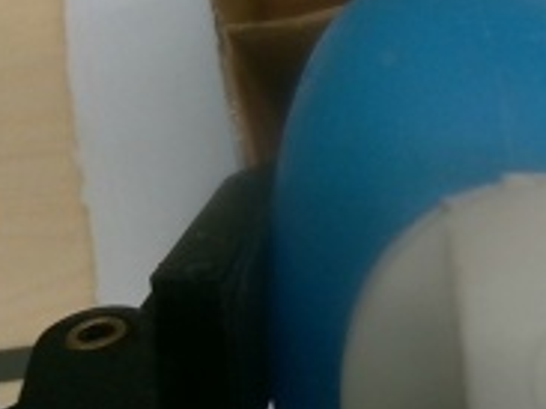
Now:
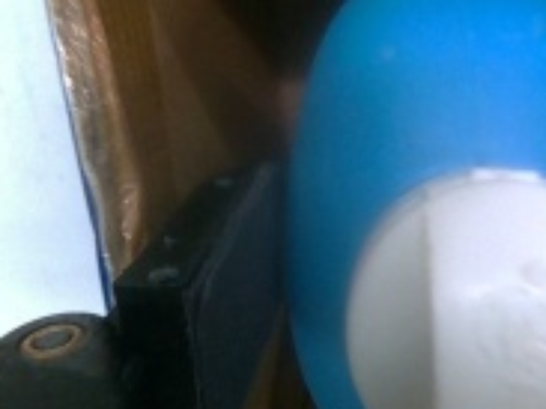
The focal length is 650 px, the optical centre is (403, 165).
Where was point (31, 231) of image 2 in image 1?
[142, 263]
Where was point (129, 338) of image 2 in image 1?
on the gripper
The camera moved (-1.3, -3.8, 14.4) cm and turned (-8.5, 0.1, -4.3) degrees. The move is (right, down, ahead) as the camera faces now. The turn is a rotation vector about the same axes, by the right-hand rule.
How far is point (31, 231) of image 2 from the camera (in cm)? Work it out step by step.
Same point in image 1: (142, 263)
Lens distortion: small
With the camera's turn undone = (142, 263) rotated by (8.5, -0.1, 4.3) degrees = (140, 146)
Shift in x = 140 - 31 = 109 px
Pixels from centre = 140 - 403 = -263 px
Depth = (focal length * move right - pixels from centre * move ahead) / shift = (650 * (-1.3) - (-263) * 14.4) / 109 = (-845 - (-3787.2)) / 109 = 2942.2 / 109 = 27.0 cm
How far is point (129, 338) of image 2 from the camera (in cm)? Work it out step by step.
Same point in image 1: it moves with the camera, so can't triangulate
Depth by eye ≈ 6.7 cm
